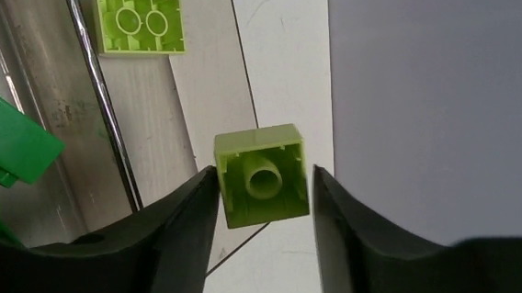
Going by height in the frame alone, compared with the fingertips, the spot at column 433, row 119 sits higher.
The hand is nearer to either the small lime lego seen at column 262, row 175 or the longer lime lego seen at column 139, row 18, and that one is the small lime lego.
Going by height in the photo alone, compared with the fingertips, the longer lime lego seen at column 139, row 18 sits higher.
